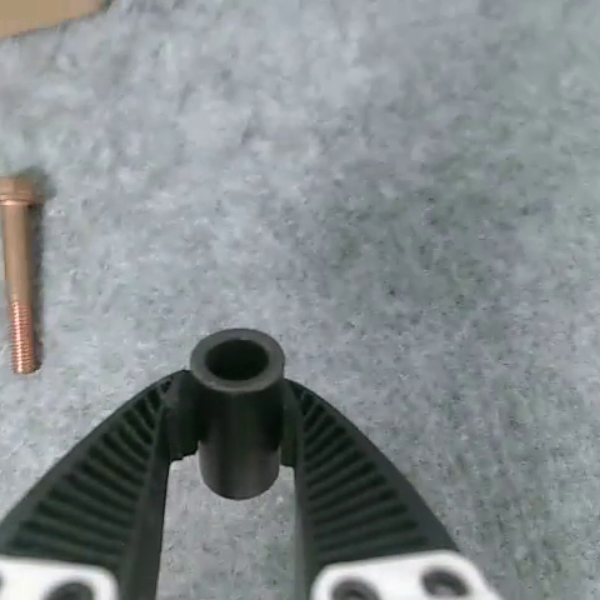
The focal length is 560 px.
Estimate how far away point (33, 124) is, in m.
0.228
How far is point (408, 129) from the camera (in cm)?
21.6
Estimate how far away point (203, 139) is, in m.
0.222
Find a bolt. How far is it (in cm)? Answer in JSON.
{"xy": [13, 194], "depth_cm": 21.3}
